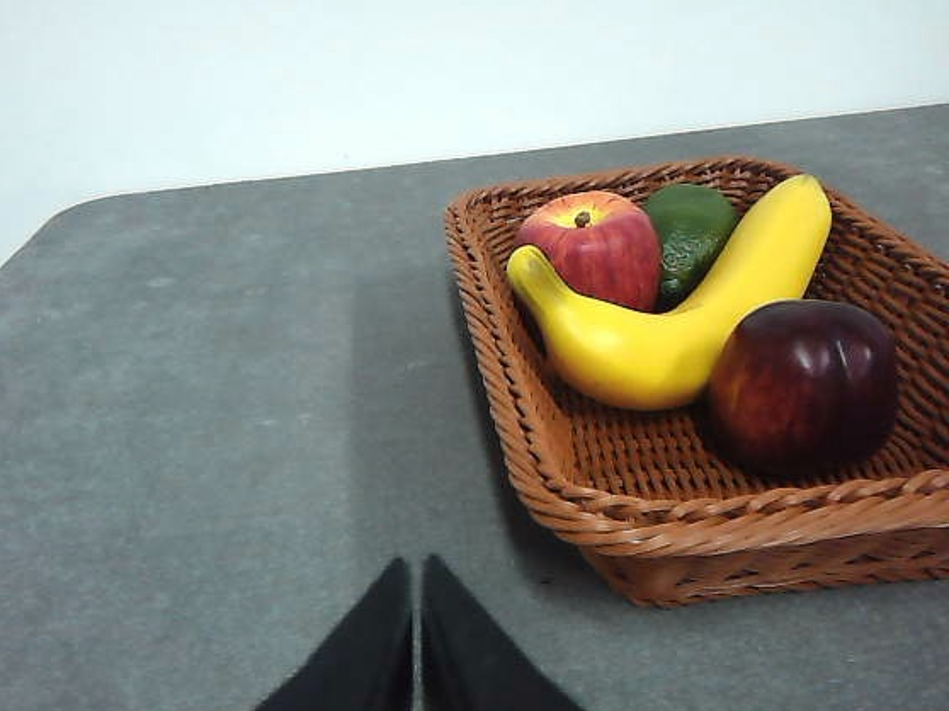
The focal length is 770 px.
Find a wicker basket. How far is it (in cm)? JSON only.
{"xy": [609, 521], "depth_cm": 20.8}
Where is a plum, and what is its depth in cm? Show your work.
Pixel: (805, 385)
Opposite edges: (801, 300), (801, 475)
Span in the image = 475 - 300 = 175 px
Actual span ≈ 6.2 cm
Distance from the camera = focal length * actual span / span in the image = 770 * 6.2 / 175 = 27.3 cm
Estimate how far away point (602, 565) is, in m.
0.25
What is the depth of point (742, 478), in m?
0.29
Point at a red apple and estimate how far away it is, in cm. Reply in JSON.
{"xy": [596, 247], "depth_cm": 33.5}
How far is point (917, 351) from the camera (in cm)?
31.0
